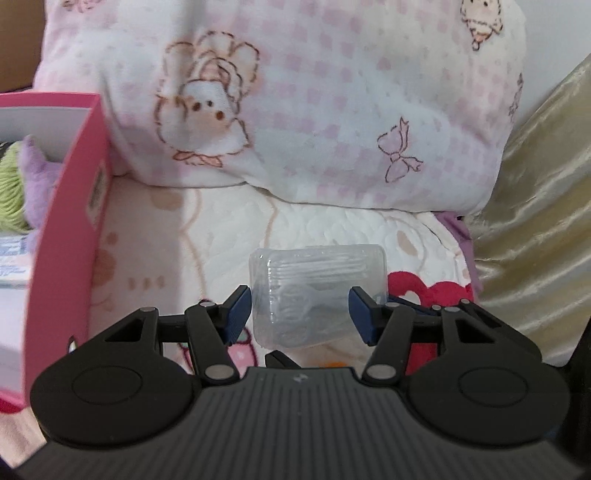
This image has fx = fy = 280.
Relative to the camera, point x=469, y=129 sits at a depth of 0.289 m.
The distance between the camera and point x=260, y=172 comes out to 0.258 m.
Of point x=410, y=27 and point x=390, y=427, the camera is closer to point x=390, y=427.
Relative to the camera, point x=201, y=267 sits at a depth of 0.231 m.
